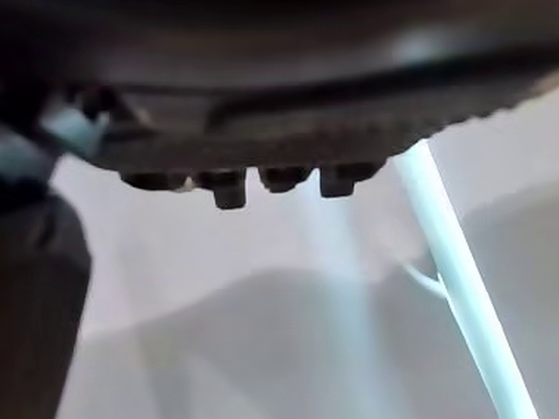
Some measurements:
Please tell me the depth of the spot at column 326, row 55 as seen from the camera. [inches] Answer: About 2.2 in from the camera.
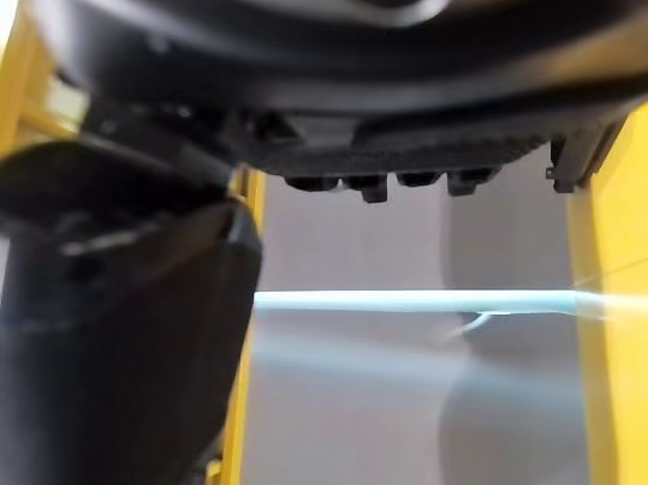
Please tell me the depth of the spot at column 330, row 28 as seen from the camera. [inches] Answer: About 1.8 in from the camera.
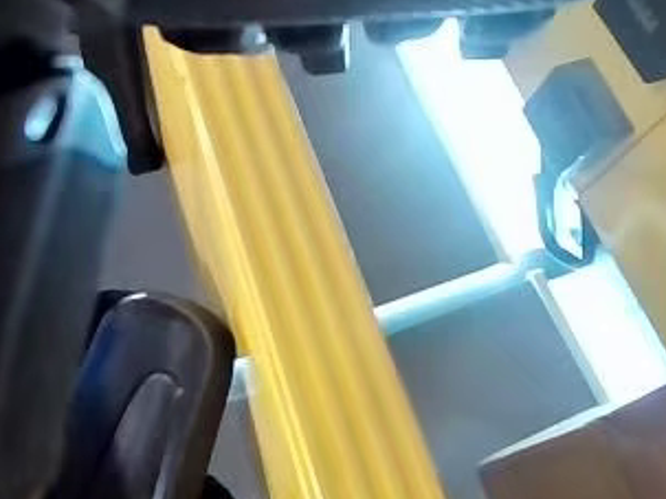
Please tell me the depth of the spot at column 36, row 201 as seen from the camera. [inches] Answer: About 2.5 in from the camera.
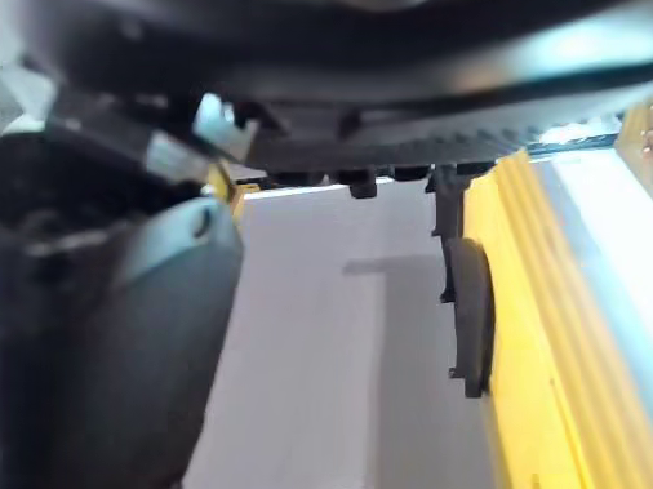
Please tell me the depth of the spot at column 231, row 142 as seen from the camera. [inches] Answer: About 2.8 in from the camera.
